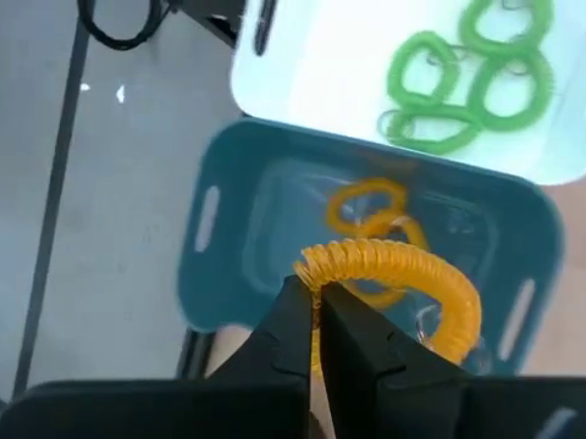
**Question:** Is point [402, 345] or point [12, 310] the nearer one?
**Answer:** Point [402, 345], I think.

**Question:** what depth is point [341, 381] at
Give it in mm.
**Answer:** It's 77 millimeters away.

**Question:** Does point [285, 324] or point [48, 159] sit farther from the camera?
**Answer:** Point [48, 159].

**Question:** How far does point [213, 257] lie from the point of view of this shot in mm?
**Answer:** It's roughly 275 millimeters from the lens.

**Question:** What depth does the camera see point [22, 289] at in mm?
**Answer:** About 1563 millimeters from the camera.

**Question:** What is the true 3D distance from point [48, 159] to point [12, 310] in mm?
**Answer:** Estimated: 671 millimeters.

